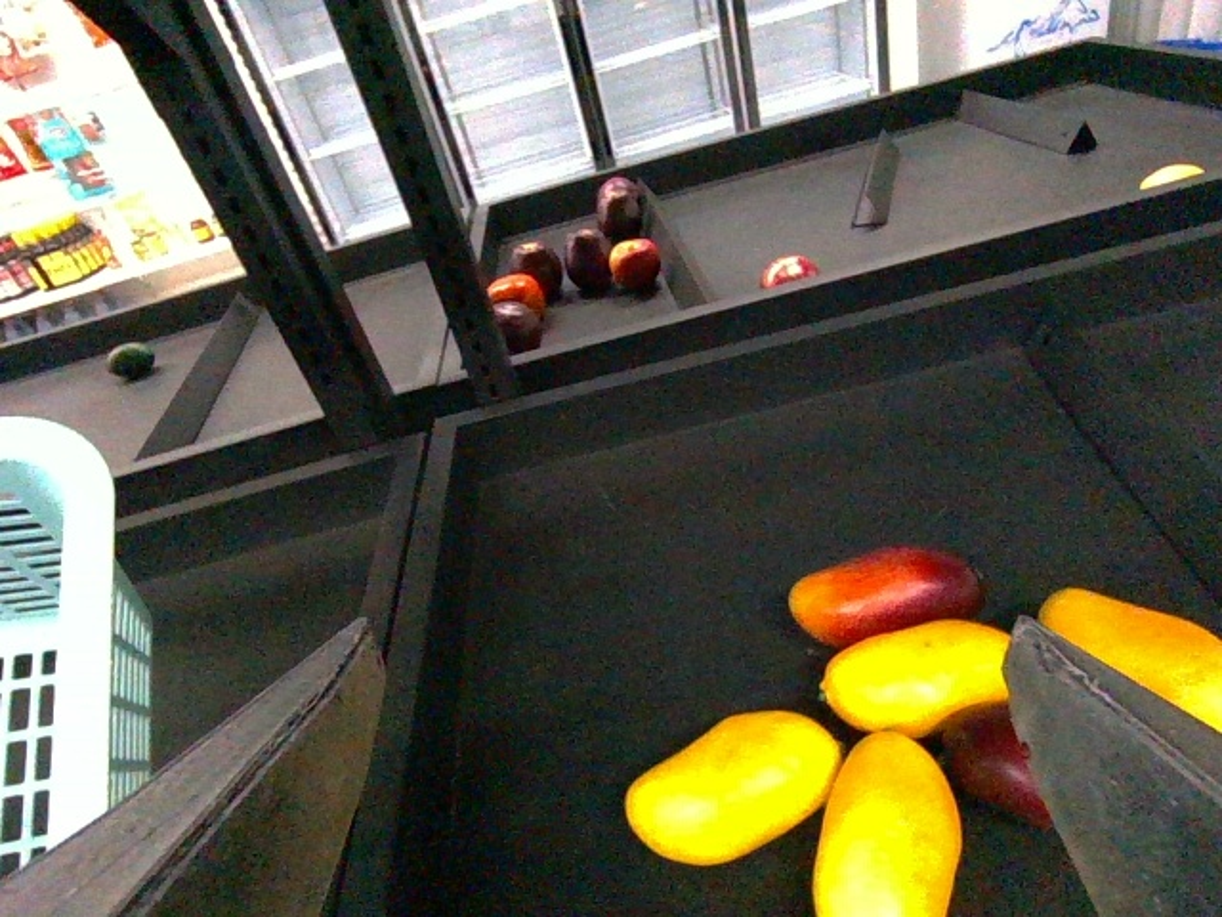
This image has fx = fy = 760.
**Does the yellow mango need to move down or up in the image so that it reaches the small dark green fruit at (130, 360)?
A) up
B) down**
A

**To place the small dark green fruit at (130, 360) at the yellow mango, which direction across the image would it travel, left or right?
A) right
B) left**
A

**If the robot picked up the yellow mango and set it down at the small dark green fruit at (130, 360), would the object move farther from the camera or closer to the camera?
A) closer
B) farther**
B

